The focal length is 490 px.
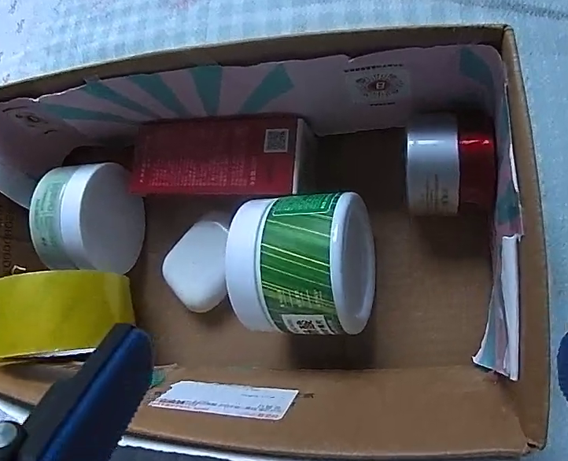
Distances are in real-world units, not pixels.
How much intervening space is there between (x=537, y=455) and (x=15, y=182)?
35.4cm

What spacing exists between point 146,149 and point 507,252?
0.198 meters

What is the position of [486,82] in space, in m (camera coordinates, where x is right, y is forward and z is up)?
(0.087, 0.190, 0.064)

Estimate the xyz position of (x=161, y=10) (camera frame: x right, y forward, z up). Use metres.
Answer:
(-0.096, 0.326, 0.160)

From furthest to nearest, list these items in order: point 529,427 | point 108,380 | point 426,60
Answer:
1. point 426,60
2. point 529,427
3. point 108,380

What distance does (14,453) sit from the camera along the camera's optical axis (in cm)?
7.1

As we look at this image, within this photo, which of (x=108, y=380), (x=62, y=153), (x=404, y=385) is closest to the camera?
(x=108, y=380)

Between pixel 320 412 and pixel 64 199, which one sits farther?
pixel 64 199

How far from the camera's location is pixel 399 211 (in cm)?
25.3

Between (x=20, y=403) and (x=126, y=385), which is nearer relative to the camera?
(x=126, y=385)

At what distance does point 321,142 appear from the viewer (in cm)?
27.0

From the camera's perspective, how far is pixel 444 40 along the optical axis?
0.567ft

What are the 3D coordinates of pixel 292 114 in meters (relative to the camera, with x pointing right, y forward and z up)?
(0.004, 0.244, 0.059)

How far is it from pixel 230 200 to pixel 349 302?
111 mm

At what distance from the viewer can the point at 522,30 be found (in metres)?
0.244

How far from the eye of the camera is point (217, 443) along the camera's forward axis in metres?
0.172

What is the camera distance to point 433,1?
0.263 m

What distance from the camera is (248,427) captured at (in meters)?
0.183

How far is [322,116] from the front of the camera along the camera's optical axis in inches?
9.54

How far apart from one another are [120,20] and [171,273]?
0.675 ft

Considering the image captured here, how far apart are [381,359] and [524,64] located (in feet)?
0.614

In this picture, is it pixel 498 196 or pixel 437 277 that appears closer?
pixel 498 196

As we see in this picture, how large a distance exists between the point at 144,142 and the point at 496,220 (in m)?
0.194
